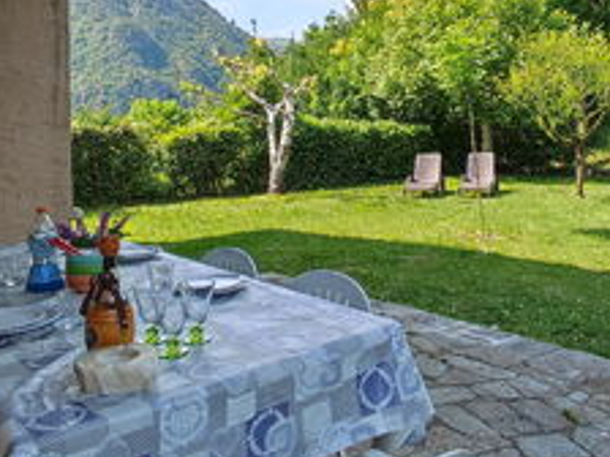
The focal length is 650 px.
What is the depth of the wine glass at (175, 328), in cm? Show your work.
Opposite edges: (174, 288), (172, 360)
True size ≈ 15.8 cm
Apparent size = √((174 − 172)² + (360 − 288)²) = 72 px
Distance = focal length × true size / apparent size = 650 × 15.8 / 72 = 142.6 cm
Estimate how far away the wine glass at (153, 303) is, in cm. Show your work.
Opposite edges: (159, 260), (148, 343)
True size ≈ 19.0 cm
Apparent size = √((159 − 148)² + (343 − 260)²) = 84 px
Distance = focal length × true size / apparent size = 650 × 19.0 / 84 = 147.0 cm
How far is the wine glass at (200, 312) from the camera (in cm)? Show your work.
Opposite edges: (201, 279), (190, 347)
True size ≈ 17.7 cm
Apparent size = √((201 − 190)² + (347 − 279)²) = 69 px
Distance = focal length × true size / apparent size = 650 × 17.7 / 69 = 166.7 cm
